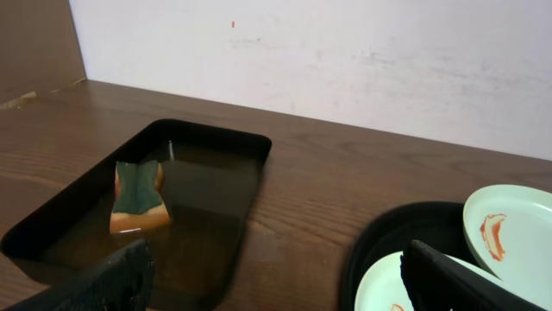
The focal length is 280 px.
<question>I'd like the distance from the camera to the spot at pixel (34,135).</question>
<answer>432 mm</answer>
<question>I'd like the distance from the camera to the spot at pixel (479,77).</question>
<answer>521 mm</answer>
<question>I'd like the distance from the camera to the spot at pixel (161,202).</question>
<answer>297 mm</answer>
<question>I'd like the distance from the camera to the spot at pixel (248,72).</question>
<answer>592 mm</answer>
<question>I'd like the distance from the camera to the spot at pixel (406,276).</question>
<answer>93 mm</answer>
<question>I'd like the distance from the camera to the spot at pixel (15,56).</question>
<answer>499 mm</answer>
